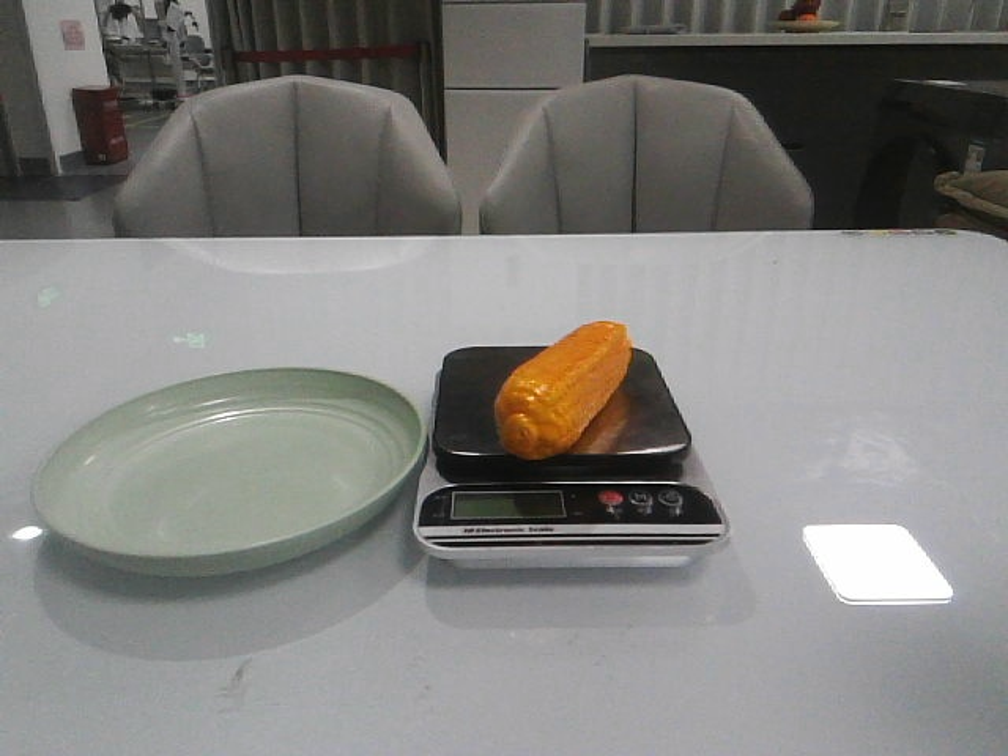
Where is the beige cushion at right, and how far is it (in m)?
(974, 200), 1.615 m
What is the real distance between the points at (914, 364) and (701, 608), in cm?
35.0
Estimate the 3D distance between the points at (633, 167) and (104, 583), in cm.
104.0
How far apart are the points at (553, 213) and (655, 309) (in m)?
0.51
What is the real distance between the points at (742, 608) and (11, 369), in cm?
55.8
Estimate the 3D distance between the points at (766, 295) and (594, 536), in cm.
47.8
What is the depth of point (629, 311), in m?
0.71
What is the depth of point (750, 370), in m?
0.58
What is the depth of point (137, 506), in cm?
41.1
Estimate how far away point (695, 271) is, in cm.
82.1
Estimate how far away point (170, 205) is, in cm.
111.9
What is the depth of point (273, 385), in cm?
50.6
